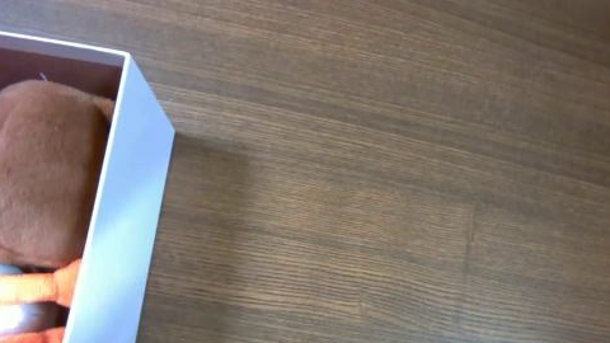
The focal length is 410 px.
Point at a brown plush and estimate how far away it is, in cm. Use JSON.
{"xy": [24, 191], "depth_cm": 19.9}
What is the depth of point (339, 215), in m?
0.307
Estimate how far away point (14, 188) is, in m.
0.198
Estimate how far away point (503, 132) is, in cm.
34.8
